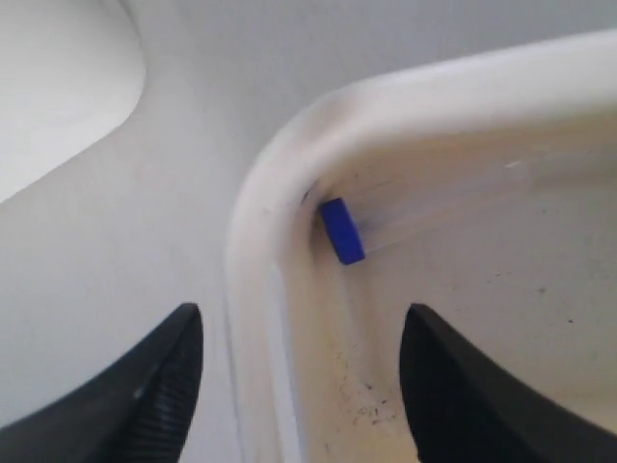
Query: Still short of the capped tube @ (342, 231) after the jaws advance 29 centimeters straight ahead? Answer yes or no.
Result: No
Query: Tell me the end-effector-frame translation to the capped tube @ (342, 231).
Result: Right 20 millimeters, down 23 millimeters, forward 124 millimeters
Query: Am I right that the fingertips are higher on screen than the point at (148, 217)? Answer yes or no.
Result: No
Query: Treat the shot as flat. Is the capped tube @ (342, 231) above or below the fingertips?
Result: Above
